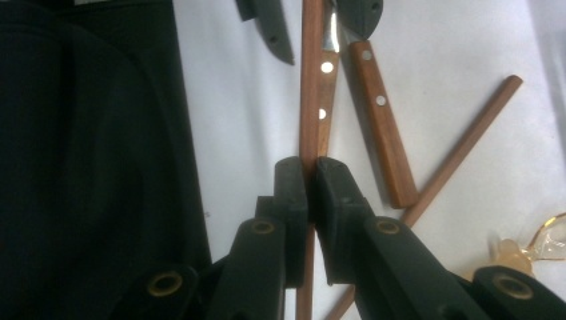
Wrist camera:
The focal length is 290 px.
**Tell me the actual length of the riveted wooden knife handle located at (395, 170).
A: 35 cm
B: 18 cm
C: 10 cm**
C

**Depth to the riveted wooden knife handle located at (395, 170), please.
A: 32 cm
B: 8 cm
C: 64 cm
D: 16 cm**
D

